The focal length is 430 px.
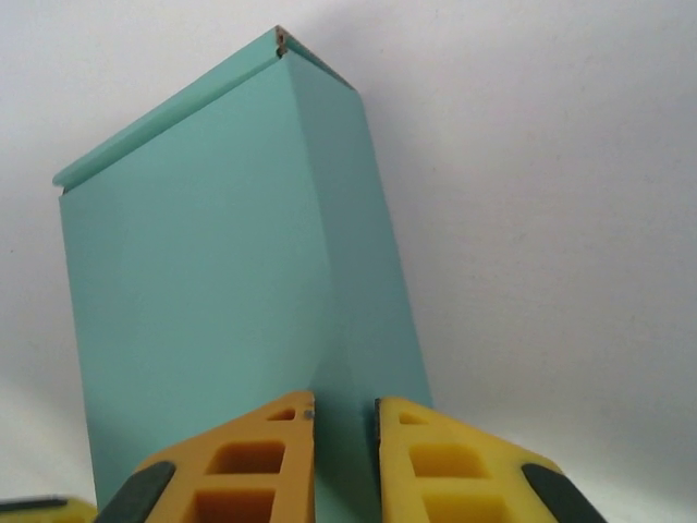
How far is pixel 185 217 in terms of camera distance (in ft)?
0.370

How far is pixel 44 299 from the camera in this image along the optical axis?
0.753 ft

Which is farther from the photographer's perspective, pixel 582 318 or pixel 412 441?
pixel 582 318

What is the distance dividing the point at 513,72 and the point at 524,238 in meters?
0.044

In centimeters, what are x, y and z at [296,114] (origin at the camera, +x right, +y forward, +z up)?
(-1.2, 9.5, 3.3)

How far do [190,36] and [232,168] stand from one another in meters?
0.108

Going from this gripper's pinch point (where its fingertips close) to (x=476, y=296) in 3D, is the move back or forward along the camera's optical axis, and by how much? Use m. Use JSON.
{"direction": "forward", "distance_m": 0.023}

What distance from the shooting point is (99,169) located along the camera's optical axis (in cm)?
13.3

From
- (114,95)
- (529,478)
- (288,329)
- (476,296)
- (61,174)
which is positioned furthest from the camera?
(114,95)

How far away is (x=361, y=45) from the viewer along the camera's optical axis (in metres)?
0.136

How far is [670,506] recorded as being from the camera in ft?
0.311

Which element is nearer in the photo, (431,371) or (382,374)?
(382,374)

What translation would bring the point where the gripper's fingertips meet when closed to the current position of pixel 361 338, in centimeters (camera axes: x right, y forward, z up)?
(0.1, 0.1, 1.8)

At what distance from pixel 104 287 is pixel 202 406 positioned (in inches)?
2.05

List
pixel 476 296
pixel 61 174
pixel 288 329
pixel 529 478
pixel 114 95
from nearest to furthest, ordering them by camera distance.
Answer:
pixel 529 478 → pixel 288 329 → pixel 476 296 → pixel 61 174 → pixel 114 95

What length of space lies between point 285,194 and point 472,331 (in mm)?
63

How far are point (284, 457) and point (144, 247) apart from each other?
0.081 m

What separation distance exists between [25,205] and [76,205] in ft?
0.466

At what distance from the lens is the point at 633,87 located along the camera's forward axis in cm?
10.0

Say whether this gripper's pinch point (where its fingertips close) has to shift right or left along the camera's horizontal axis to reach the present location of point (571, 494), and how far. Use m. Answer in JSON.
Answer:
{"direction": "right", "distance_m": 0.029}

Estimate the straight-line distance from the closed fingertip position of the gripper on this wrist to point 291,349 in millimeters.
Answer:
21

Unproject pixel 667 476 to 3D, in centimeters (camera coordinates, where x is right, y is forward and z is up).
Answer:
(7.1, 9.5, -4.9)

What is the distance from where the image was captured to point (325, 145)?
0.103 meters

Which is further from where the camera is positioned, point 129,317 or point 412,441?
point 129,317

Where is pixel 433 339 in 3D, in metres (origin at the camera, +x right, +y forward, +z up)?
(0.024, 0.122, -0.023)

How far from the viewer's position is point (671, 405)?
0.095 meters

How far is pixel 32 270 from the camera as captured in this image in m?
0.236
